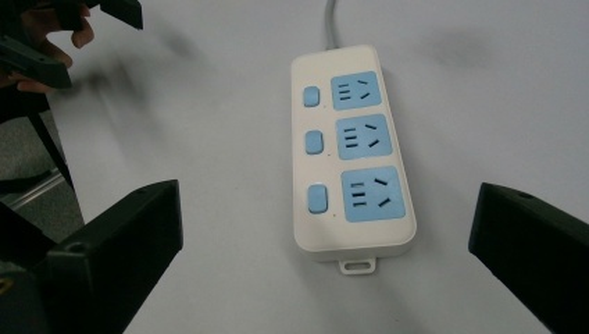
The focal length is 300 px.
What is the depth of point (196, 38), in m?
0.351
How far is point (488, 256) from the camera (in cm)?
8.7
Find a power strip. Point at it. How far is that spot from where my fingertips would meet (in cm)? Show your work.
Where the fingertips would meet: pixel (317, 184), depth: about 11.2 cm
Power strip: pixel (352, 206), depth: about 18.0 cm
Forward = object depth - fingertip depth = 18.0 - 11.2 = 6.8 cm
Right of the fingertips: about 2.6 cm
Down from the fingertips: about 1.7 cm
Total distance = sqrt(forward^2 + right^2 + down^2) = sqrt(6.8^2 + 2.6^2 + 1.7^2) = 7.5 cm
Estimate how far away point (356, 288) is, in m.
0.184
